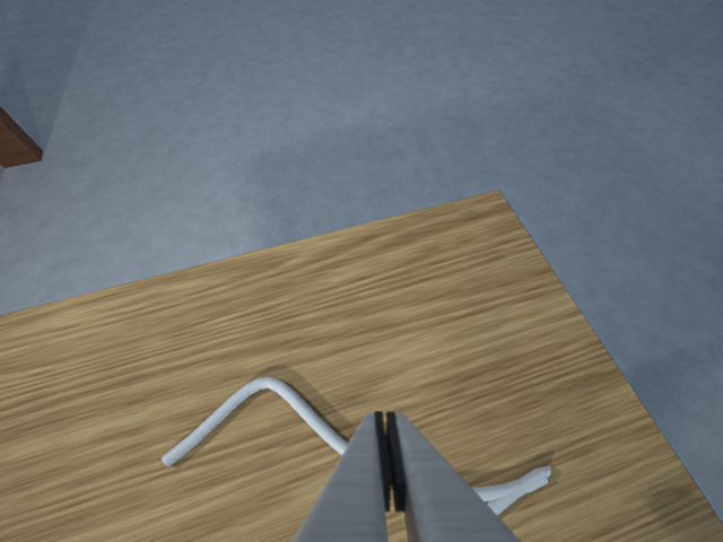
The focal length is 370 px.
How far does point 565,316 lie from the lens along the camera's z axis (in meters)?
0.248

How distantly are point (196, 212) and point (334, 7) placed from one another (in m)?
1.542

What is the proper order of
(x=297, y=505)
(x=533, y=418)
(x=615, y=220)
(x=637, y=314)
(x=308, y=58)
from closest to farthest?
(x=297, y=505) → (x=533, y=418) → (x=637, y=314) → (x=615, y=220) → (x=308, y=58)

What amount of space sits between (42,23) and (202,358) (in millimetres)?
2754

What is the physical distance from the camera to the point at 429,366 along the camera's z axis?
231mm

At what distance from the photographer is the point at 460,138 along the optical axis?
5.002 ft

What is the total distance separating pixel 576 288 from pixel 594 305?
0.071 metres

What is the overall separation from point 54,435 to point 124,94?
76.16 inches

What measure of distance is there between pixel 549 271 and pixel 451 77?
1.758 metres

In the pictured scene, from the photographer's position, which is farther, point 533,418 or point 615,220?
point 615,220

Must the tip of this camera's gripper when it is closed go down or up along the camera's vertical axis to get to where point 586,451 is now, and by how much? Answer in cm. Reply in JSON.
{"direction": "down", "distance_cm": 5.8}

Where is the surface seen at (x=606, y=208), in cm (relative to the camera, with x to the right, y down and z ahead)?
(89.4, -22.9, 133.9)

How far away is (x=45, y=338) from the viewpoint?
0.240 meters

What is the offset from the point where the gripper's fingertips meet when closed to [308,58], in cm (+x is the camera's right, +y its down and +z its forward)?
(-26.7, -109.8, 170.9)

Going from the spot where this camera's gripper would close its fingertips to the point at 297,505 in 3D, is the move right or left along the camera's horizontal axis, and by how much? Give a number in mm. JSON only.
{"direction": "left", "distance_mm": 40}

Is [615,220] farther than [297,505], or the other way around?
[615,220]

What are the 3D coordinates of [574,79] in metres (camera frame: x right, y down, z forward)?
(1.006, -0.904, 1.730)

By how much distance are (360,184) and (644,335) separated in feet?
3.413

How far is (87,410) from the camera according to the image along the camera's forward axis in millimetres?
218

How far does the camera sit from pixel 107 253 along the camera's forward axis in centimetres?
123.6

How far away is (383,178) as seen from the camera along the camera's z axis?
4.623ft

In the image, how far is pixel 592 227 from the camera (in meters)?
1.295

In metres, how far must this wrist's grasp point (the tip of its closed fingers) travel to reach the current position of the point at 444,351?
0.139

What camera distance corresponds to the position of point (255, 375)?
0.748ft

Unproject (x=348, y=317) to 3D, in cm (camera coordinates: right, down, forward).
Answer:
(-0.9, 3.2, 24.8)

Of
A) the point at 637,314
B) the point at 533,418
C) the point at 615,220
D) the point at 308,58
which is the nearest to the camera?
the point at 533,418
